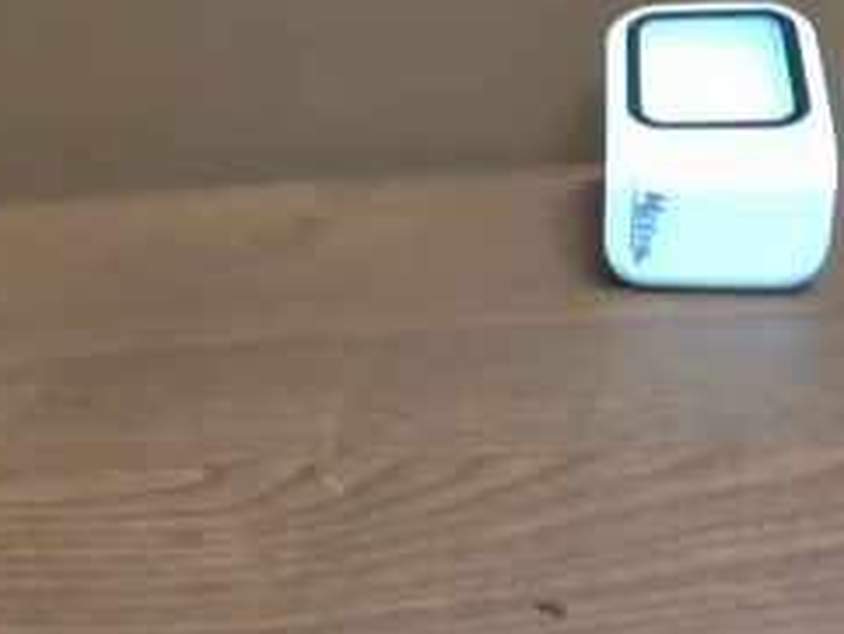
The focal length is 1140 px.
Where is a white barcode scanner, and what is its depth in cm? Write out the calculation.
Pixel: (719, 103)
Edges: (607, 147), (835, 147)
Size in pixels = 835 - 607 = 228 px
Physical size ~ 8.8 cm
Depth = focal length * physical size / size in pixels = 1140 * 8.8 / 228 = 44.0 cm
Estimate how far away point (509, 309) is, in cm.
48.5
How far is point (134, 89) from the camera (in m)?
0.631
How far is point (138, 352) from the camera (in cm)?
48.5
